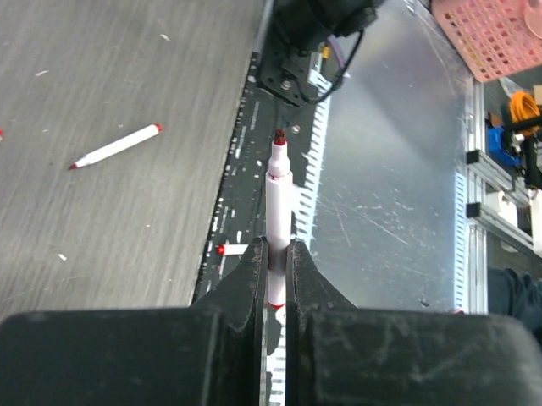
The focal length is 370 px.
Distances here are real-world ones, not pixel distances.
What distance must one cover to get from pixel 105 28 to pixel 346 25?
24.0 cm

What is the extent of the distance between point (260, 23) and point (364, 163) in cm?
23.4

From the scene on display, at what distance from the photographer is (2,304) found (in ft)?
0.851

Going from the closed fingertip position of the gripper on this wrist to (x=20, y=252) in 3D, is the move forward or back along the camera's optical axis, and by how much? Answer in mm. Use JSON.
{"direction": "forward", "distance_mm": 121}

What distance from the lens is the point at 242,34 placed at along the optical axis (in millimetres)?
434

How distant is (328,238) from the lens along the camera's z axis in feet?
1.500

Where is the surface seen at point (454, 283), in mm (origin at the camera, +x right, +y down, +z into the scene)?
(316, 139, 619)

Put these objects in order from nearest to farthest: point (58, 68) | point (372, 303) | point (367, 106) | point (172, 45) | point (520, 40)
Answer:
point (58, 68) < point (172, 45) < point (372, 303) < point (367, 106) < point (520, 40)

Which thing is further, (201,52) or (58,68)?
(201,52)

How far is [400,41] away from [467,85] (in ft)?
0.790

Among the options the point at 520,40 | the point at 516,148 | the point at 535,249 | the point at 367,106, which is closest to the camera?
the point at 367,106

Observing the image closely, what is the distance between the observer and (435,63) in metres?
0.719

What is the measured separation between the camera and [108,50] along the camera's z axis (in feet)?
1.100

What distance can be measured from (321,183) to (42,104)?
1.004 feet

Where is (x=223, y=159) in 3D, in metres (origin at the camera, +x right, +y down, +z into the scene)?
(-0.049, -0.046, 0.389)

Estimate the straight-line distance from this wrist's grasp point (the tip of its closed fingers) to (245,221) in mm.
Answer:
243

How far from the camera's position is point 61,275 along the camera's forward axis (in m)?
0.283

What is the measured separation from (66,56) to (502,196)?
83.0 cm

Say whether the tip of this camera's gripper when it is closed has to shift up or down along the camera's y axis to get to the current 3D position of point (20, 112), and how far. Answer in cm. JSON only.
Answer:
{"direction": "up", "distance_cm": 8.9}

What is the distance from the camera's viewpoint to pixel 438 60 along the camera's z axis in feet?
2.389

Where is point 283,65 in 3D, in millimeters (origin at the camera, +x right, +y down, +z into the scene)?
(15, -169, 449)

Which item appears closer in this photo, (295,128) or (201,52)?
(201,52)

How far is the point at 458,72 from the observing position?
0.775 meters

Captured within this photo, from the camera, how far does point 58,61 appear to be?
308 mm

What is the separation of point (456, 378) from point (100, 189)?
32.4cm

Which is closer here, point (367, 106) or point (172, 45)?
point (172, 45)

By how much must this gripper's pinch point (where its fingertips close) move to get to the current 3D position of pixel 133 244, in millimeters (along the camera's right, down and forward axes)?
(-120, 17, 170)
